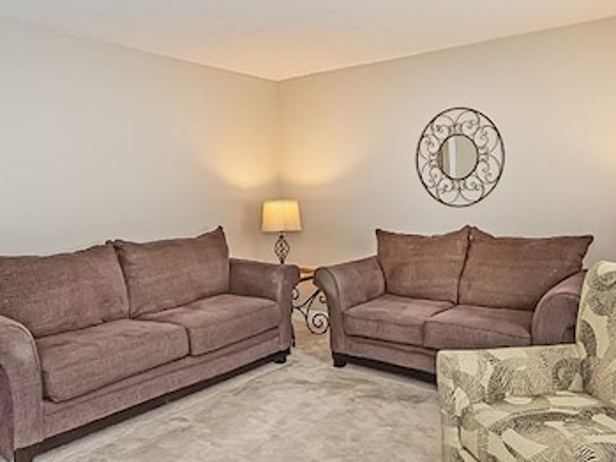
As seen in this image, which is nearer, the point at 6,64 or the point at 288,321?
the point at 6,64

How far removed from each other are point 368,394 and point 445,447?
1.45 meters

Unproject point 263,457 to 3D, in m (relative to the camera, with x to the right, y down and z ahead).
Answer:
(-0.22, 1.08, 2.77)

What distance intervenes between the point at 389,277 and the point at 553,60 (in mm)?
1949

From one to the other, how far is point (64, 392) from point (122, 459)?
1.40 ft

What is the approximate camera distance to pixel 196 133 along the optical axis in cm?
483

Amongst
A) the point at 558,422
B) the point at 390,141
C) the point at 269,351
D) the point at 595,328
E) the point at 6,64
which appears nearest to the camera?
the point at 558,422

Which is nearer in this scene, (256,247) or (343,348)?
(343,348)

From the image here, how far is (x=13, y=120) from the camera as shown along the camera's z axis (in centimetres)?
345

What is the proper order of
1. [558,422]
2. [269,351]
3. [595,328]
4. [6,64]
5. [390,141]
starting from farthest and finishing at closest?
[390,141] > [269,351] > [6,64] > [595,328] > [558,422]

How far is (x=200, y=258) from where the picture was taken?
426 centimetres

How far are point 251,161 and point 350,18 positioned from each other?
6.49 ft

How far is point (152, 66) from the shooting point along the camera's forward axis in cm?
440

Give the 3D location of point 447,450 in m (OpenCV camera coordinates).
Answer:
(0.51, 0.82, 2.23)

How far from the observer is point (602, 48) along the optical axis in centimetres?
411

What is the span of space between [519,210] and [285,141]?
230 cm

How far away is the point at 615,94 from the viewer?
13.4 feet

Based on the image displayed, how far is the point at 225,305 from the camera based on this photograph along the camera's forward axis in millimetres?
3948

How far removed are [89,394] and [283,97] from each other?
3.67 meters

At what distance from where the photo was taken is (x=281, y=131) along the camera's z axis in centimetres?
573

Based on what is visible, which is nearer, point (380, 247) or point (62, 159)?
point (62, 159)

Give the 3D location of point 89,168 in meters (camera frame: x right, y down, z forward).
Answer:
(-1.55, -0.45, 3.93)

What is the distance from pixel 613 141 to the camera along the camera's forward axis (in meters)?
4.13
